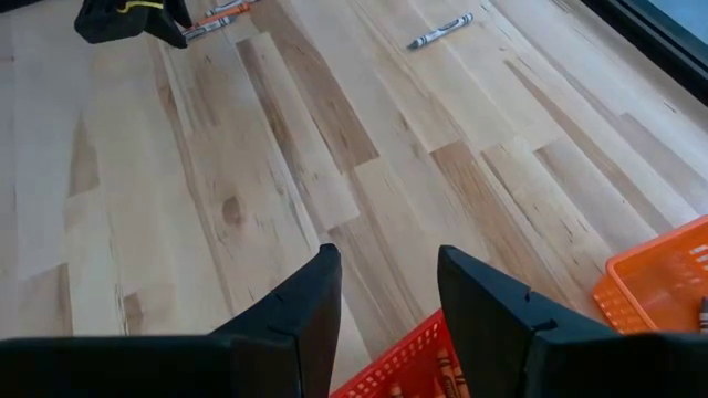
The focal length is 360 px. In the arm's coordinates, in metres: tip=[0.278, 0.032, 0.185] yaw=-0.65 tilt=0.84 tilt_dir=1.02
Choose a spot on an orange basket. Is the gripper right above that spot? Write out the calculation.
Orange basket: pixel (649, 291)
Spot straight below the gripper: (399, 334)
Gap right in the picture ≈ 0.201 m
Gap up in the picture ≈ 0.031 m
Picture right, in the arm's axes = (cos(yaw), sin(yaw)) = (cos(-0.65), sin(-0.65)) = (0.796, -0.605)
Picture up, in the arm's axes = (-sin(yaw), cos(yaw)) = (0.605, 0.796)
Move = gap right × picture right + gap up × picture up = 0.201 × (0.796, -0.605) + 0.031 × (0.605, 0.796) = (0.179, -0.097) m
Goal = tip + move = (0.278, 0.032) + (0.179, -0.097) = (0.457, -0.065) m
Distance to move = √(0.179² + (-0.097)²) = 0.204 m
Lined up (within 0.02 m)? 0.204 ≥ 0.02, so no
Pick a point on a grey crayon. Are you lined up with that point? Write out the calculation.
Grey crayon: pixel (462, 21)
Spot straight below the gripper: (399, 334)
Gap right in the picture ≈ 0.092 m
Gap up in the picture ≈ 0.352 m
Picture right, in the arm's axes = (cos(yaw), sin(yaw)) = (cos(-0.65), sin(-0.65)) = (0.796, -0.605)
Picture up, in the arm's axes = (-sin(yaw), cos(yaw)) = (0.605, 0.796)
Move = gap right × picture right + gap up × picture up = 0.092 × (0.796, -0.605) + 0.352 × (0.605, 0.796) = (0.286, 0.225) m
Goal = tip + move = (0.278, 0.032) + (0.286, 0.225) = (0.564, 0.257) m
Distance to move = √(0.286² + 0.225²) = 0.364 m
Lined up (within 0.02 m)? 0.364 ≥ 0.02, so no
